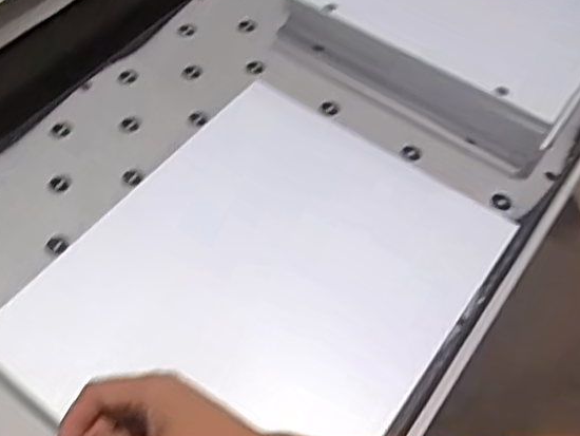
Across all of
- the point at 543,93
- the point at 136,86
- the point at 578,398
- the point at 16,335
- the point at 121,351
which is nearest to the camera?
the point at 16,335

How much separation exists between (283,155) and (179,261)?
0.145 m

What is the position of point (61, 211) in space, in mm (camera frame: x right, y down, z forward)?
(-214, -6, 666)

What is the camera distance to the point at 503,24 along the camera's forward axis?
41.36 inches

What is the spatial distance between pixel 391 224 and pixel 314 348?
160mm

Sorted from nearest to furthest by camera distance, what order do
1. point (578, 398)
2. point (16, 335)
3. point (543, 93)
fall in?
point (16, 335) < point (543, 93) < point (578, 398)

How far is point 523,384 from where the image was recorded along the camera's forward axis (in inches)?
62.18

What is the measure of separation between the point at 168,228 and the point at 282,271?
0.128m

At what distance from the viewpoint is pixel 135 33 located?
789 millimetres

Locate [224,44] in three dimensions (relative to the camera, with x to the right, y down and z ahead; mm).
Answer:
(-76, -197, 814)

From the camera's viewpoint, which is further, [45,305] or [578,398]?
[578,398]

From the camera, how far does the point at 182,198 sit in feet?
2.254

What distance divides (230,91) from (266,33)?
11.4 cm

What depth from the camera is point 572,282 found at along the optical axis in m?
1.784

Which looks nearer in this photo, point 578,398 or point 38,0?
point 38,0

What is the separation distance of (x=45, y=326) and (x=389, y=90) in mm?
415

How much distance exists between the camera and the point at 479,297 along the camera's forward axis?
0.655 metres

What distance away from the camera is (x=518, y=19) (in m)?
1.042

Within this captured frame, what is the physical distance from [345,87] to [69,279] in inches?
14.00

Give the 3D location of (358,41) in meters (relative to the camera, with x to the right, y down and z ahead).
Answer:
(0.069, -0.182, 0.742)

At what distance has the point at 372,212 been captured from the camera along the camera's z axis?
2.320 feet

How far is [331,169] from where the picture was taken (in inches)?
27.38

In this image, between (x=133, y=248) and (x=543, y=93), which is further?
(x=543, y=93)
